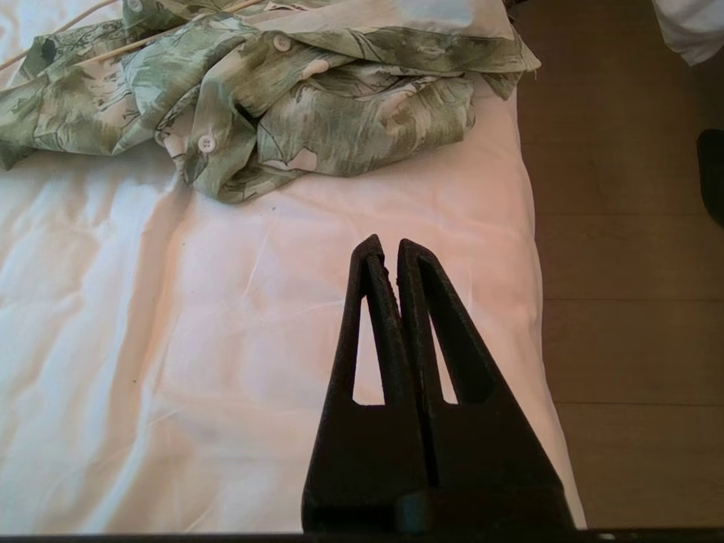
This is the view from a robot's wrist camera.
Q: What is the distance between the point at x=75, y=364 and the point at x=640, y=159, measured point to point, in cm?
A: It's about 122.1 centimeters.
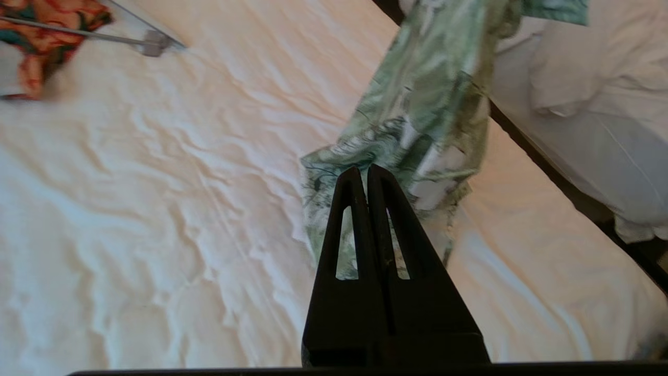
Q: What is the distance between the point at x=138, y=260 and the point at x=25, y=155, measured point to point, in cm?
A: It's about 23.4 centimeters.
